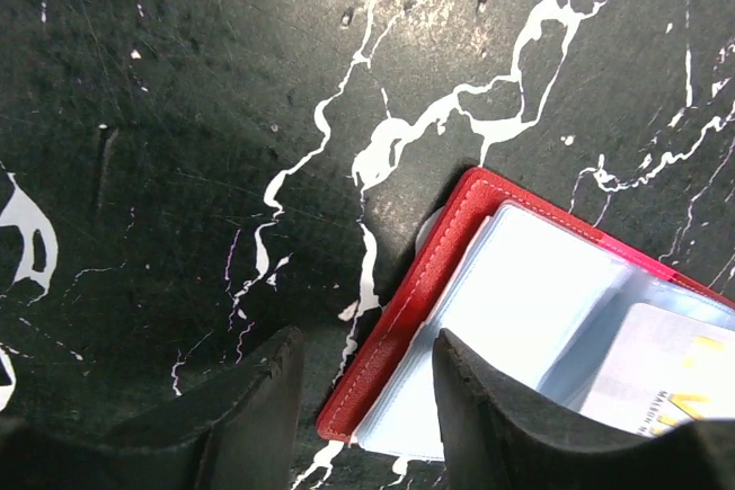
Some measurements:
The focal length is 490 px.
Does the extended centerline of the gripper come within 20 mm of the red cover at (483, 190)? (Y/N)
N
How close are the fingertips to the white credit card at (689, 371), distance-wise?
107 mm
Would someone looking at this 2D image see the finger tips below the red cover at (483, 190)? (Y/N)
Y
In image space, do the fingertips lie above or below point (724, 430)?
above
